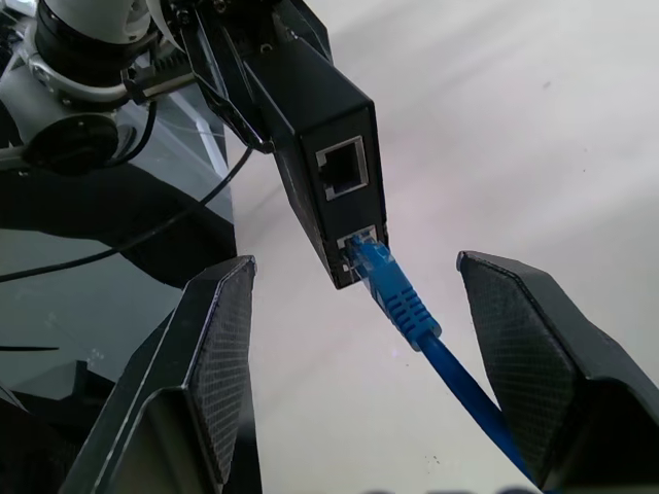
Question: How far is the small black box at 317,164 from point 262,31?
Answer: The vector from the small black box at 317,164 to point 262,31 has a length of 5.4 centimeters.

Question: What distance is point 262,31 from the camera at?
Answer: By my estimate, point 262,31 is 12.0 centimeters from the camera.

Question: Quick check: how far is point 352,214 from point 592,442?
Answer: The Euclidean distance from point 352,214 to point 592,442 measures 6.9 centimeters.

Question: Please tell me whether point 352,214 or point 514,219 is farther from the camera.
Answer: Comparing point 514,219 and point 352,214, the more distant object is point 514,219.

